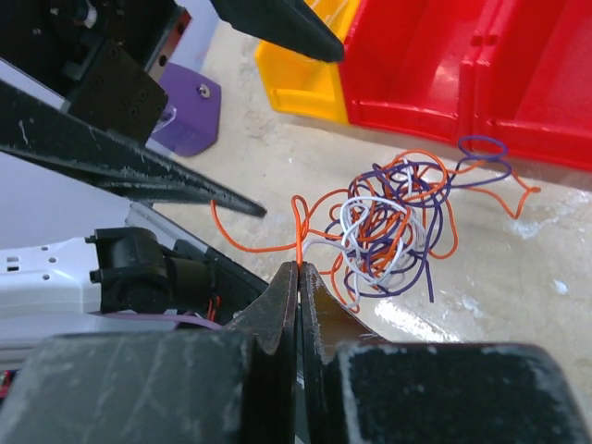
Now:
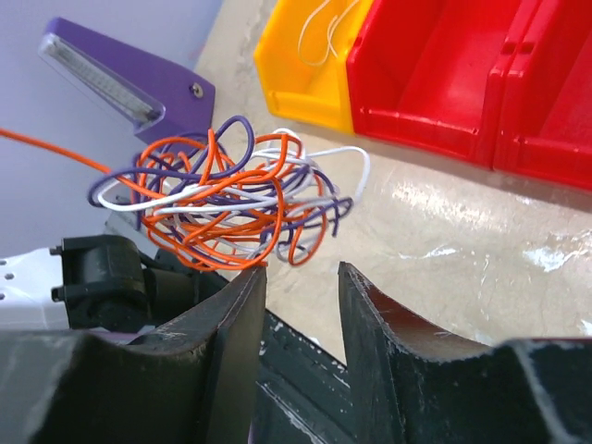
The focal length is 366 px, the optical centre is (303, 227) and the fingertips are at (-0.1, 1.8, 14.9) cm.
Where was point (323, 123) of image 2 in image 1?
[321, 116]
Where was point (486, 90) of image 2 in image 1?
[460, 79]
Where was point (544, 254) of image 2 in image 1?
[521, 224]
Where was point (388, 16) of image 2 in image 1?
[373, 15]
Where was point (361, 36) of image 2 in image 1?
[349, 35]
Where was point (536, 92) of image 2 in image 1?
[506, 79]
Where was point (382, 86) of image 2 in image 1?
[372, 79]
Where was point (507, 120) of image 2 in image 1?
[480, 105]
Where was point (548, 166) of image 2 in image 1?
[518, 145]
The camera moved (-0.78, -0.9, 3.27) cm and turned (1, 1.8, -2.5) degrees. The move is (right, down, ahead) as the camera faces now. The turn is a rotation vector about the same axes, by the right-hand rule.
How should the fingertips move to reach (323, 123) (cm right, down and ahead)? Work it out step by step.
In image 1: (321, 116)
Lens distortion: small
With the camera's turn undone = (321, 116) rotated by (-1, -1.8, 2.5) degrees = (314, 124)
Disparity in x = 314 − 323 = -9 px, too small to triangulate
Estimated depth ≈ 34.5 cm
Right of the camera = (x − centre x) × depth ÷ focal length = (323 − 303) × 34.5 ÷ 366 = 1.9 cm
Down from the camera = (y − centre y) × depth ÷ focal length = (123 − 227) × 34.5 ÷ 366 = -9.8 cm
Offset = (right, down, depth) − fingertips = (1.9, -9.8, 34.5) − (-0.1, 1.8, 14.9) = (2.0, -11.6, 19.6) cm
Between the fingers? no
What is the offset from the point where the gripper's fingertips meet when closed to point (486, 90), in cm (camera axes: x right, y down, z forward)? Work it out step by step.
In image 1: (460, 79)
Lens distortion: small
With the camera's turn undone = (460, 79) rotated by (-1, -1.8, 2.5) degrees = (452, 95)
Disparity in x = 452 − 486 = -34 px
Pixels from centre = 452 − 303 = 149 px
Depth = (focal length × move right − pixels from centre × move ahead) ÷ disparity = (366 × (-0.78) − 149 × 3.27) ÷ (-34) = (-285.48 − 487.23) ÷ (-34) = -772.71 ÷ (-34) = 22.7 cm
Right of the camera ≈ 11.5 cm
Down from the camera ≈ -8.7 cm
Offset = (right, down, depth) − fingertips = (11.5, -8.7, 22.7) − (-0.1, 1.8, 14.9) = (11.6, -10.5, 7.8) cm
Between the fingers? no
